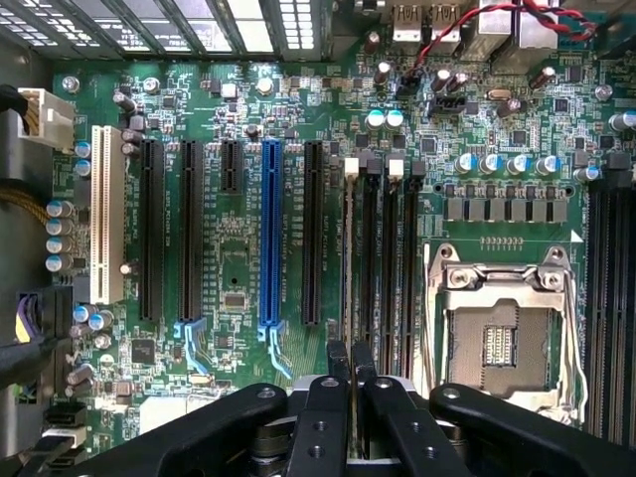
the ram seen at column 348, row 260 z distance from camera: 194 millimeters
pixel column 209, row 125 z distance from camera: 198 millimeters
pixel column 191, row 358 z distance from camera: 184 millimeters
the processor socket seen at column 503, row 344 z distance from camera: 195 millimeters
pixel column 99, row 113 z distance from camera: 198 millimeters
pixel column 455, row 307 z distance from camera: 190 millimeters
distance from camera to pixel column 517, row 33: 167 millimeters
